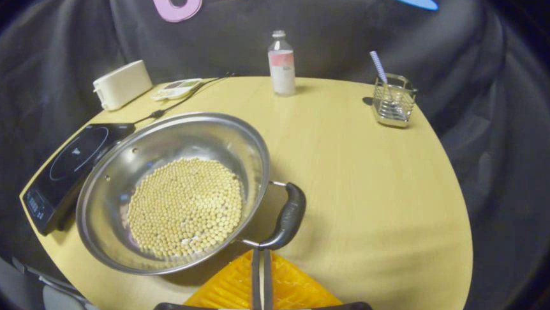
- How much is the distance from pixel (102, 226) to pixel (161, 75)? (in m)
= 0.851
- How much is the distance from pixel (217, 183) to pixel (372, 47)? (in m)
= 0.613
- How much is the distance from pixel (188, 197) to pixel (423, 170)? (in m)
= 0.378
